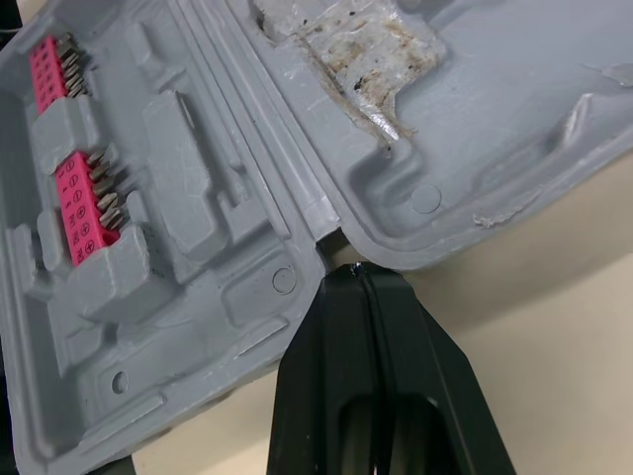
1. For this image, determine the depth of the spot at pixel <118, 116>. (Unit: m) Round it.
Approximately 0.17 metres.
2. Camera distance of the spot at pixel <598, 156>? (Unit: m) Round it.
Estimated at 0.08 metres.
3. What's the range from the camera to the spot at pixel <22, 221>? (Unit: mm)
Roughly 162 millimetres from the viewpoint.
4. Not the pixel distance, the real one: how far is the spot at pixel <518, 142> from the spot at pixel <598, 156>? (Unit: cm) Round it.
roughly 3 centimetres
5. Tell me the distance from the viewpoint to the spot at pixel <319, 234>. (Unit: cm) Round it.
Maybe 10 centimetres.
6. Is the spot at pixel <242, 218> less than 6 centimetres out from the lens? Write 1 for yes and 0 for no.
0
